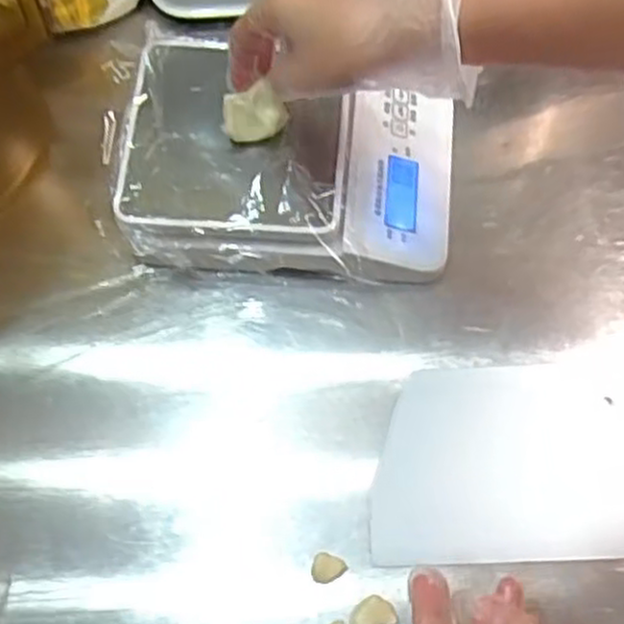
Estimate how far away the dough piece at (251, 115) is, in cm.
50.7
